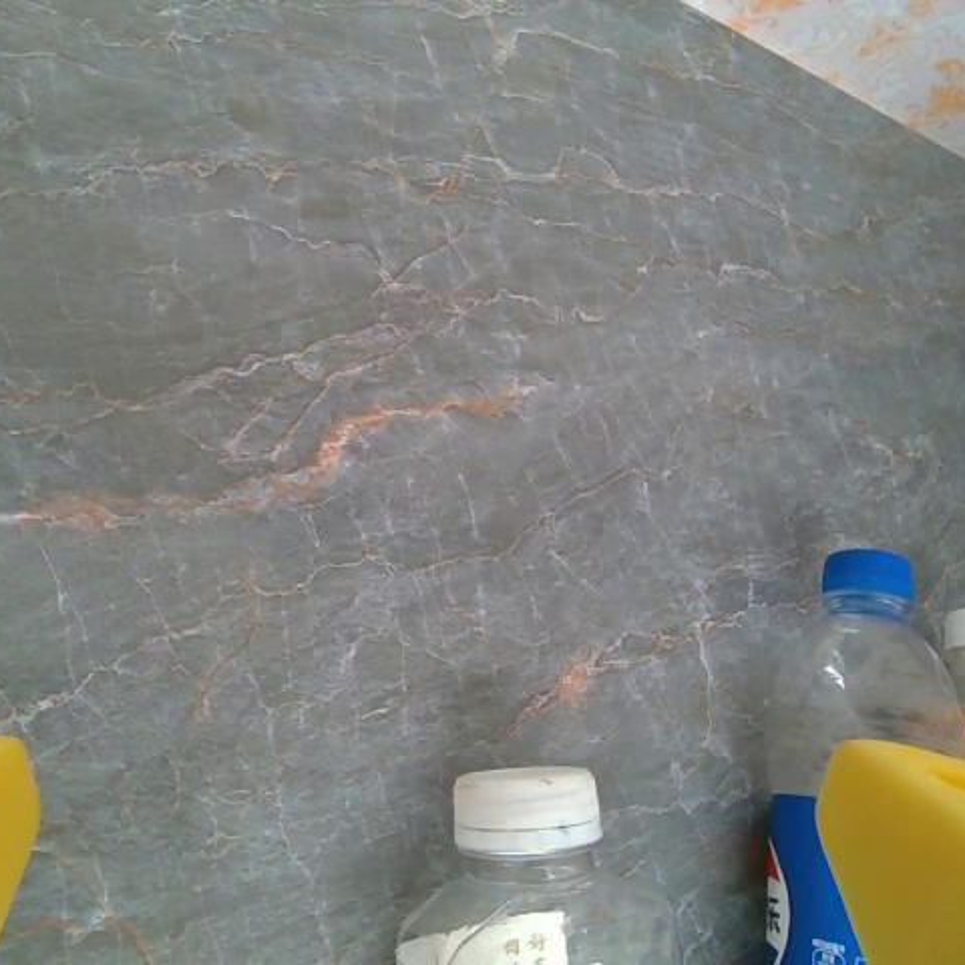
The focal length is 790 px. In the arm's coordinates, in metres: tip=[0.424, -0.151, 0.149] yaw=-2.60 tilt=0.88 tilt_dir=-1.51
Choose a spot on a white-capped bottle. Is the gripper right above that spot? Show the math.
White-capped bottle: pixel (531, 903)
Spot straight below the gripper: (184, 752)
Error right in the image ≈ 0.079 m
Error up in the image ≈ -0.037 m
Image right, in the arm's axes = (cos(yaw), sin(yaw)) = (cos(-2.60), sin(-2.60)) = (-0.857, -0.516)
Image up, in the arm's axes = (-sin(yaw), cos(yaw)) = (0.516, -0.857)
Move = error right × image right + error up × image up = 0.079 × (-0.857, -0.516) + (-0.037) × (0.516, -0.857) = (-0.087, -0.009) m
Target = tip + move = (0.424, -0.151) + (-0.087, -0.009) = (0.337, -0.160) m
Distance to move = √((-0.087)² + (-0.009)²) = 0.087 m
Lined up (within 0.02 m)? 0.087 ≥ 0.02, so no
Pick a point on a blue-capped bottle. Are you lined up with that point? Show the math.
Blue-capped bottle: pixel (861, 678)
Spot straight below the gripper: (184, 752)
Error right in the image ≈ 0.211 m
Error up in the image ≈ 0.020 m
Image right, in the arm's axes = (cos(yaw), sin(yaw)) = (cos(-2.60), sin(-2.60)) = (-0.857, -0.516)
Image up, in the arm's axes = (-sin(yaw), cos(yaw)) = (0.516, -0.857)
Move = error right × image right + error up × image up = 0.211 × (-0.857, -0.516) + 0.020 × (0.516, -0.857) = (-0.171, -0.126) m
Target = tip + move = (0.424, -0.151) + (-0.171, -0.126) = (0.253, -0.277) m
Distance to move = √((-0.171)² + (-0.126)²) = 0.212 m
Lined up (within 0.02 m)? 0.212 ≥ 0.02, so no
